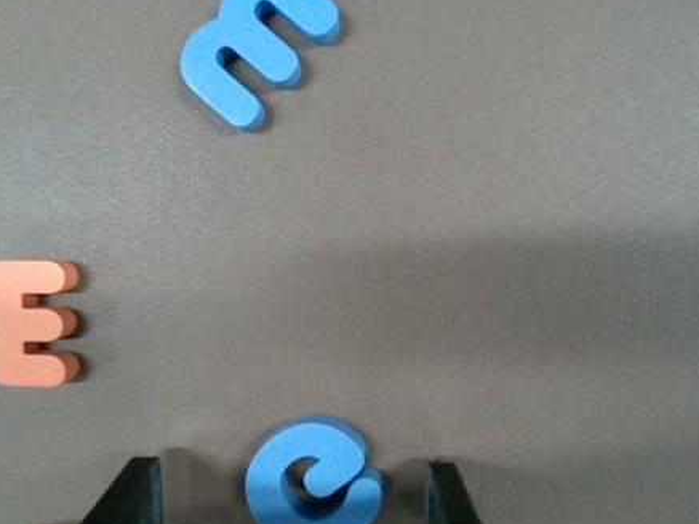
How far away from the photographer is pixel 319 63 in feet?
0.495

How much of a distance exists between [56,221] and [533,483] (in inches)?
5.39

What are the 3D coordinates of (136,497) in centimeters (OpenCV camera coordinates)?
(-4.7, 5.2, 13.5)

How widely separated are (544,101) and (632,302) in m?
0.053

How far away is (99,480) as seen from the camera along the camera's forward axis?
15.8 cm

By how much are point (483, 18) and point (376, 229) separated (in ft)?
0.185

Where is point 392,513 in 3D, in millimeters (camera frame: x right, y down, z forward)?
(11, 64, 156)

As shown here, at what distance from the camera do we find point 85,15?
0.153 metres

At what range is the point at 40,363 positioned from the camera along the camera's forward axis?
0.491 feet

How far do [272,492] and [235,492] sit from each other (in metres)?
0.014

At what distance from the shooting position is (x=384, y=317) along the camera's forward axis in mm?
153

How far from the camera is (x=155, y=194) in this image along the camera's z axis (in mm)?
154

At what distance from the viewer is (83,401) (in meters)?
0.157

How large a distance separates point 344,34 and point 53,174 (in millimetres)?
81

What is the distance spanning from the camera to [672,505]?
15.3 centimetres

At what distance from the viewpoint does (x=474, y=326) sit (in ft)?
0.501

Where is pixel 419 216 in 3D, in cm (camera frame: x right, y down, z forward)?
(1.7, -1.1, 15.2)

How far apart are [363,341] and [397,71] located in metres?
0.066
